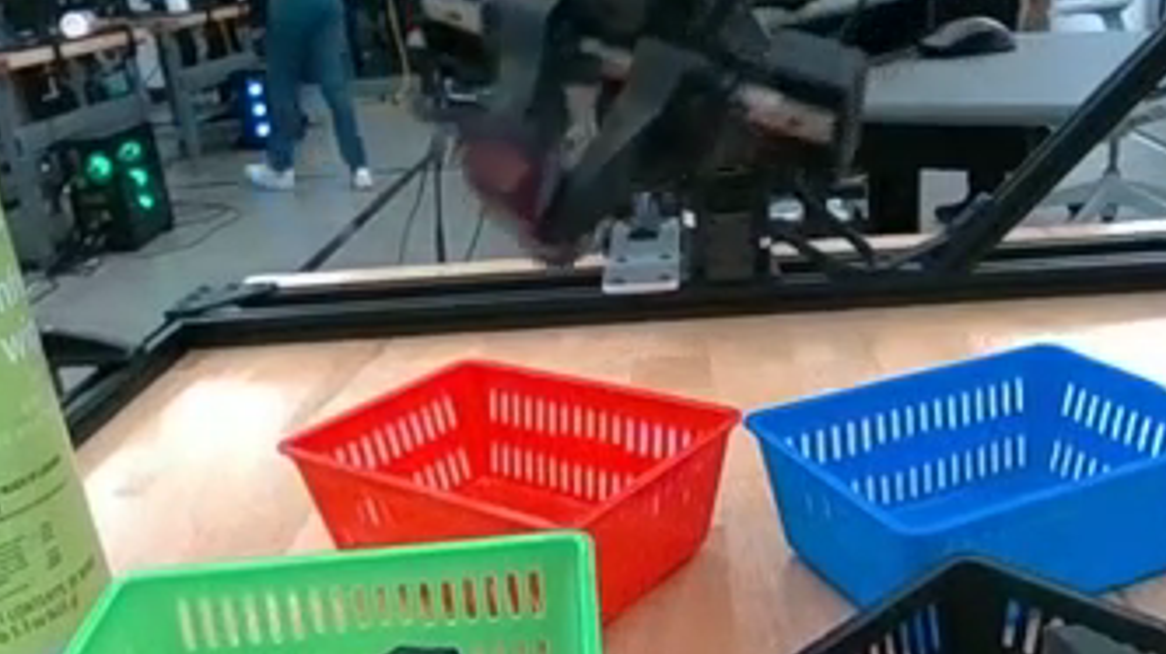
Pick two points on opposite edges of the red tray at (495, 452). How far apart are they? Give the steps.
Physical size ≈ 17.1 cm
Edge pixels: (319, 426), (709, 523)
Apparent size = sqrt((709 - 319)^2 + (523 - 426)^2) = 402 px
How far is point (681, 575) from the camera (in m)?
0.463
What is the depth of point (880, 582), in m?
0.393
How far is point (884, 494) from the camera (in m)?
0.488
